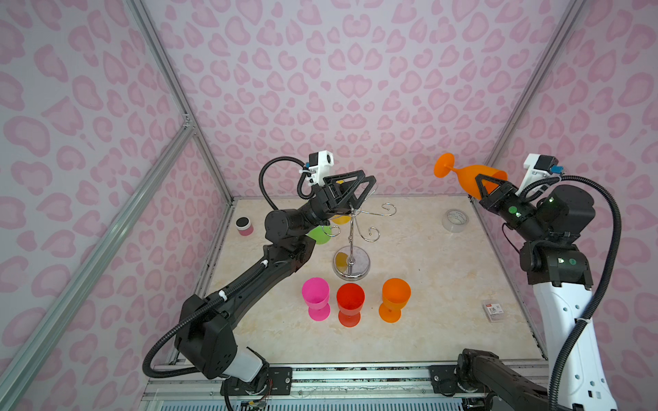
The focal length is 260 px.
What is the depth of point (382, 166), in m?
1.139
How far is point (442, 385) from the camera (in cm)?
73.8
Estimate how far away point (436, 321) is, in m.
0.862
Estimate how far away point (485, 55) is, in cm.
81.8
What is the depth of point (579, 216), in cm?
40.9
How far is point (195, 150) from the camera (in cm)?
100.0
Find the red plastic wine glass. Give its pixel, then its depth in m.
(350, 297), 0.752 m
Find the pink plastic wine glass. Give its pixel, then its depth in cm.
(316, 292), 79.3 cm
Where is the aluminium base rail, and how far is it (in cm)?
(411, 387), 73.9 cm
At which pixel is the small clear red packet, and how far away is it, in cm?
(495, 312), 85.3 cm
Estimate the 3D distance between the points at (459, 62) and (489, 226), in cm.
69.9
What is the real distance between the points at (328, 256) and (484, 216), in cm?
75.6
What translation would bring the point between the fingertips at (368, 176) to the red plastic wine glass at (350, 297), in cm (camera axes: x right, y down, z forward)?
-2.4, 31.4, 24.3
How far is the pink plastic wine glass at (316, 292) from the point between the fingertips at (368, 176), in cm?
44.1
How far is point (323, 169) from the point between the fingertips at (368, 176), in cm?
10.3
